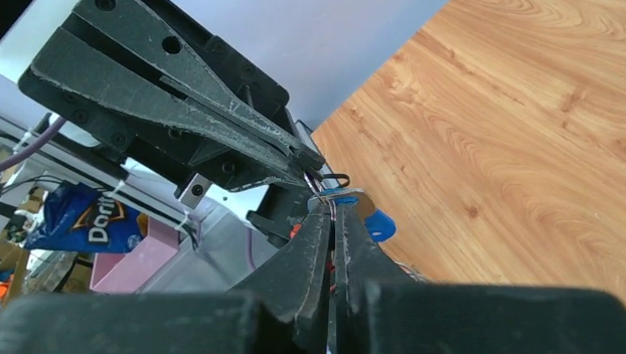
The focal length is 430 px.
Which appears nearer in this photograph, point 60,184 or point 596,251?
point 596,251

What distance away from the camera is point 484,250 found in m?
0.459

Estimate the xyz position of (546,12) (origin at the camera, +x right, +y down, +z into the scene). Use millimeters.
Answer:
(318, -223, 561)

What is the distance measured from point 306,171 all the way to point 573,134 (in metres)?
0.419

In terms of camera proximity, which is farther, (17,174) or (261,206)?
(17,174)

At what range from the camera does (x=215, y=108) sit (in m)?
0.165

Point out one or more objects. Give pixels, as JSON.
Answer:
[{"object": "ring", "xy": [337, 177]}, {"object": "blue key", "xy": [374, 223]}]

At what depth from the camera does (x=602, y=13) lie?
502 millimetres

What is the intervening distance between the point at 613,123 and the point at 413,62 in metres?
0.328

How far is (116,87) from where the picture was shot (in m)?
0.175

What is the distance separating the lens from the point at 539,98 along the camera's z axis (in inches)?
19.84

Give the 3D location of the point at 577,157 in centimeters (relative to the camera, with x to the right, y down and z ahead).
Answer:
(28.0, -2.1, 44.1)

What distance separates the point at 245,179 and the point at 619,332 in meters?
0.185

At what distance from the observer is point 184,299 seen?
1.38 inches

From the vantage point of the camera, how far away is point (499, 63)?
57.2 cm

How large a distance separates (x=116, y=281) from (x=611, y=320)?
94.2cm

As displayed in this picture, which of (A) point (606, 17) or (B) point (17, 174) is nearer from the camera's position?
(A) point (606, 17)

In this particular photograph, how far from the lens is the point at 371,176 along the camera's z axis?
62.5cm
